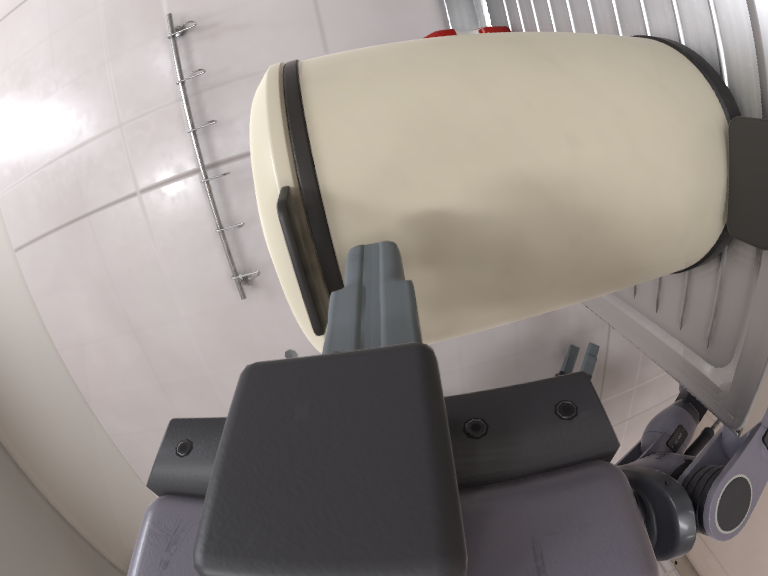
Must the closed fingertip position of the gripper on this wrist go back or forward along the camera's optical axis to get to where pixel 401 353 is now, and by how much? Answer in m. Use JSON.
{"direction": "back", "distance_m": 0.104}

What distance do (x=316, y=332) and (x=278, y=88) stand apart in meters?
0.138

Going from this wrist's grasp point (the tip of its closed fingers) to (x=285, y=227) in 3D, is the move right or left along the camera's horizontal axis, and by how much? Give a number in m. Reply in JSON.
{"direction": "left", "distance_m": 0.041}

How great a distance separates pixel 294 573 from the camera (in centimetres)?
3.1

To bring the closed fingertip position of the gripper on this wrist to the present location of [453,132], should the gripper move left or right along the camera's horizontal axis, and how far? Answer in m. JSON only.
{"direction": "right", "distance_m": 0.039}

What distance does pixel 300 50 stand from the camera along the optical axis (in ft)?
2.018

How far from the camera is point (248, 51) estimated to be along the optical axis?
1.973 feet

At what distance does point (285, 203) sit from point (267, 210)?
3.6cm

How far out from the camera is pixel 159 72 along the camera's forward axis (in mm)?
586

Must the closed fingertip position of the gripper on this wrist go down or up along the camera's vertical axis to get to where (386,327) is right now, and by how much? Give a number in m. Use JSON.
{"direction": "down", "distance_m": 0.018}

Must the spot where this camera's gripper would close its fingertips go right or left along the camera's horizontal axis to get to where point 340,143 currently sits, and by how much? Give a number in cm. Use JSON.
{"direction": "left", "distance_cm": 2.0}

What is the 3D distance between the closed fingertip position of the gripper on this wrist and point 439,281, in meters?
0.062

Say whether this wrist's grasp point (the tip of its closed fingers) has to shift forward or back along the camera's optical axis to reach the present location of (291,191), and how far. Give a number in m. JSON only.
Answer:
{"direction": "forward", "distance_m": 0.023}

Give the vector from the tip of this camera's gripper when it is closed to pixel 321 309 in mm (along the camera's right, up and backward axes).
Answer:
(-30, -18, -38)

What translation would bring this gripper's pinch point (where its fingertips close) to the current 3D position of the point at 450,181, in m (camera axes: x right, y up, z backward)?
(0.036, 0.048, -0.030)

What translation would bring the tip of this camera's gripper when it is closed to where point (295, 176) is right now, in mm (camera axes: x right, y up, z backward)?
(-42, 49, -24)

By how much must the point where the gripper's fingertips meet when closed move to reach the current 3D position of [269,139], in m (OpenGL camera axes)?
(-0.057, 0.070, -0.024)

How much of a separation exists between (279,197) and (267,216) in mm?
30

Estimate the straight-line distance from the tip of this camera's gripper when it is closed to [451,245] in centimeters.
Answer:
5.9

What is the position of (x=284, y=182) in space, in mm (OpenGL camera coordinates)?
(-49, 52, -181)
